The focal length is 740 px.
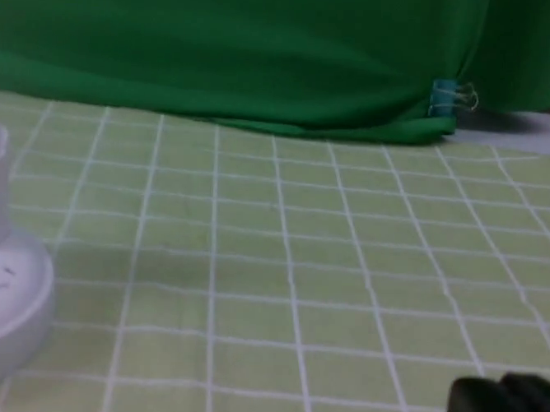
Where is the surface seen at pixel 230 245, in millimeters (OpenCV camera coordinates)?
(-29, 25, 475)

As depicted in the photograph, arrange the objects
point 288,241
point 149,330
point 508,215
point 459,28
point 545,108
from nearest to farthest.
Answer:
point 149,330
point 288,241
point 508,215
point 459,28
point 545,108

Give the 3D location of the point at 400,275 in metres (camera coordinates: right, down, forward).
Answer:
(0.078, 0.044, 0.476)

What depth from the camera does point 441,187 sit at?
0.602m

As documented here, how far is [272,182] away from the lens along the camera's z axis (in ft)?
1.843

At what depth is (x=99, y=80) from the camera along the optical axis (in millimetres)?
630

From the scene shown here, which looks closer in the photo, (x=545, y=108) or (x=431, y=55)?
(x=431, y=55)

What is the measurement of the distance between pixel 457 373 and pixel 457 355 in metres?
0.016

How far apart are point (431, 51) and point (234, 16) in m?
0.167

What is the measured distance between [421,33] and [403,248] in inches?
8.46

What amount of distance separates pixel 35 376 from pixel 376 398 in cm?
16.6

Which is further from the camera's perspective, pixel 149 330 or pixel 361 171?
pixel 361 171

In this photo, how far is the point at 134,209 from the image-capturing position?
49.5cm

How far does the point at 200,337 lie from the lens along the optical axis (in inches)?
15.28

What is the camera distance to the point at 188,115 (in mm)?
645

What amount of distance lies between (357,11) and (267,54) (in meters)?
0.080

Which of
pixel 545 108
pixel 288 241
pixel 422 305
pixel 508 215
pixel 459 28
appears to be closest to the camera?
pixel 422 305

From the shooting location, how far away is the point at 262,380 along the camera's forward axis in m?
0.368

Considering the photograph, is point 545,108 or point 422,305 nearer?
point 422,305

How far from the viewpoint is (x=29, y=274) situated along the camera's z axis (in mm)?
364

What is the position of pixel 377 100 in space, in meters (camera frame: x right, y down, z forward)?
(0.087, -0.090, 0.651)

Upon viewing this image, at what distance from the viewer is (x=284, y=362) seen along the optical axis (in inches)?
15.07

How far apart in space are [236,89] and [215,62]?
0.100 ft
